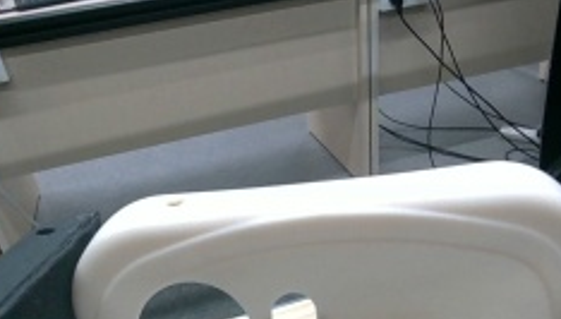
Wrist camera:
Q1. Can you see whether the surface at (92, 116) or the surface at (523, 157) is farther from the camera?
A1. The surface at (523, 157).

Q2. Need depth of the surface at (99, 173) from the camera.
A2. 7.3 feet.

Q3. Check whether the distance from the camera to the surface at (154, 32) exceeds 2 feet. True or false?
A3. True.

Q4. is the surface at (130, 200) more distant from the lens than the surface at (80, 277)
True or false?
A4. True.

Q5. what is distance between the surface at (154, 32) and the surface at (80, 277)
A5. 4.8 feet.

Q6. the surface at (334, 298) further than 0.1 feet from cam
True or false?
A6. True.

